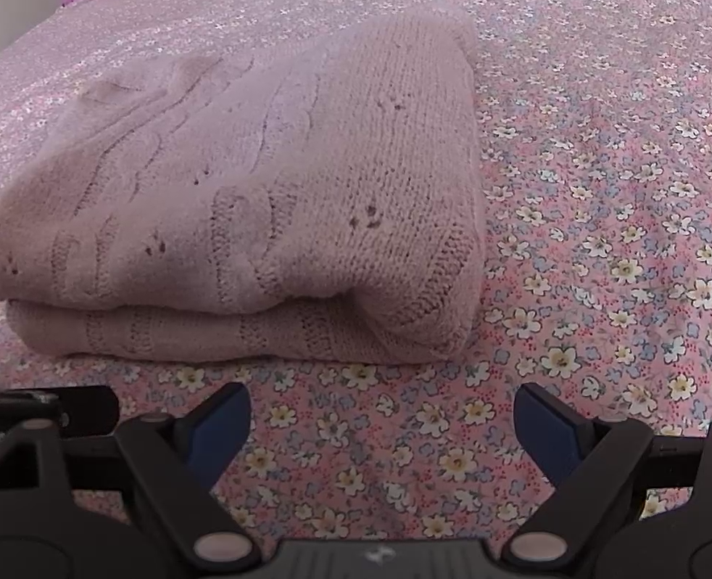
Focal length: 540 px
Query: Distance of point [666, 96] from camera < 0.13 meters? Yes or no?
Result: no
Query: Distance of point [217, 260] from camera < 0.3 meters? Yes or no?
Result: yes
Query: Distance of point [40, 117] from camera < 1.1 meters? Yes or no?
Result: yes
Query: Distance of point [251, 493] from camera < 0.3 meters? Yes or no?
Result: yes
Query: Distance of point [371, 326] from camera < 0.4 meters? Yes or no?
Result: yes
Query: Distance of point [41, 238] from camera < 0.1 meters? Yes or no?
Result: no
